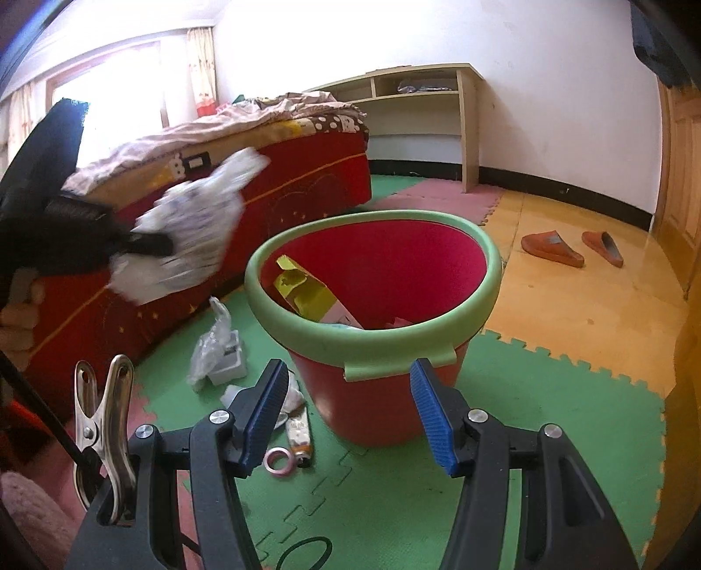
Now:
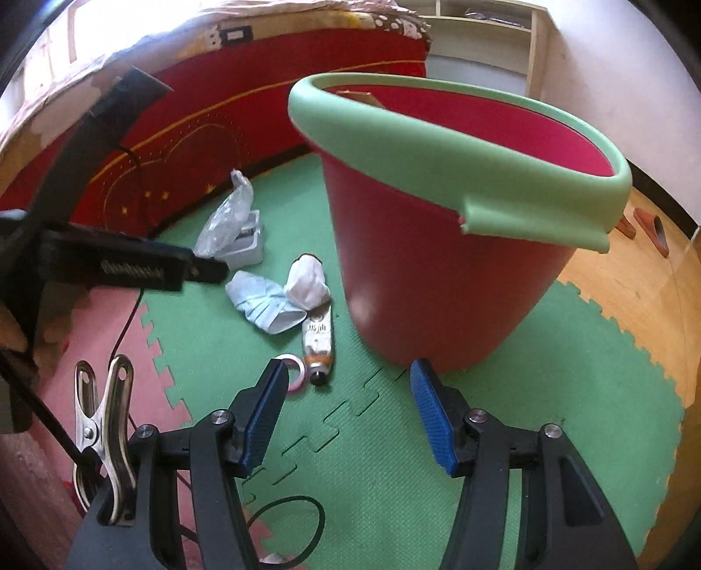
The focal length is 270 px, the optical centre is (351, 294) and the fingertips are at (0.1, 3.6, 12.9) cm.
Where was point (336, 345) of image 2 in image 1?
[313, 437]
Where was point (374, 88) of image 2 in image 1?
[306, 239]
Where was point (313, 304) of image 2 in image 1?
[291, 408]
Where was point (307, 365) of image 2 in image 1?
[293, 453]
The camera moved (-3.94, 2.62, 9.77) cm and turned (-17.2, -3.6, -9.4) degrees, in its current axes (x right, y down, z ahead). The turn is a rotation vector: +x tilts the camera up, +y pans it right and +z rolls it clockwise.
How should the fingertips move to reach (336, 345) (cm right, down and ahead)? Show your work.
In image 1: (313, 437)
Lens distortion: too large to triangulate
Depth by eye ≈ 32.1 cm
Right of the camera = (x - centre x) · depth / focal length = (336 - 351) · 32.1 / 270 = -1.8 cm
Down from the camera = (y - centre y) · depth / focal length = (345 - 294) · 32.1 / 270 = 6.1 cm
Offset = (right, down, depth) - fingertips = (-1.8, 6.1, 32.1) - (0.1, 3.6, 12.9) = (-1.9, 2.5, 19.2) cm
Between the fingers? no
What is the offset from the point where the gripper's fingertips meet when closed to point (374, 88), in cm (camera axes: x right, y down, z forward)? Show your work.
In image 1: (306, 239)
Lens distortion: too large to triangulate
Depth by eye ≈ 21.4 cm
Right of the camera ≈ 2.3 cm
Down from the camera ≈ -20.8 cm
Offset = (right, down, depth) - fingertips = (2.3, -20.8, 21.4) - (0.1, 3.6, 12.9) = (2.2, -24.4, 8.5) cm
Between the fingers? no
